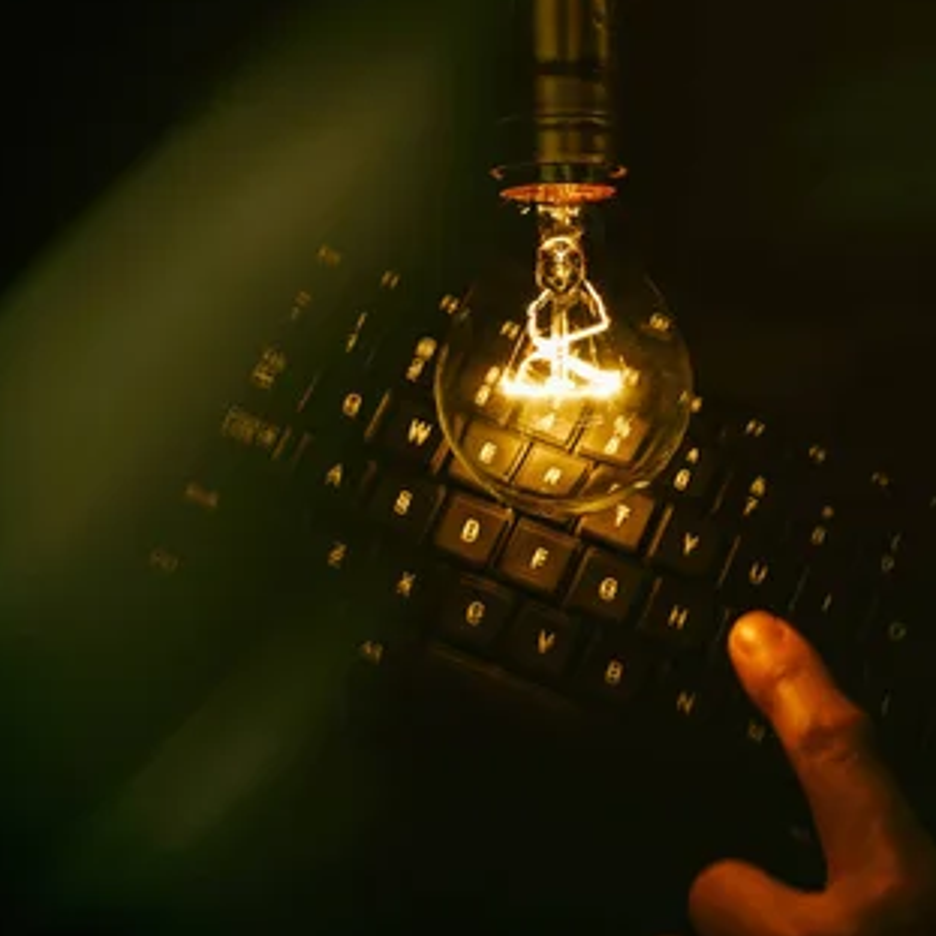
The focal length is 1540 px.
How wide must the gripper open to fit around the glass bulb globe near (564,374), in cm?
About 7.0 cm across.

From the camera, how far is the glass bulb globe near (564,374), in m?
The glass bulb globe near (564,374) sits about 0.437 m away.

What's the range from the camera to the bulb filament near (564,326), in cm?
Maybe 43.9 cm.

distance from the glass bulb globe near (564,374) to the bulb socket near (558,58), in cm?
Approximately 8.9 cm.

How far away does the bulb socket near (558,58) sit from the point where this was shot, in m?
Around 0.399 m.

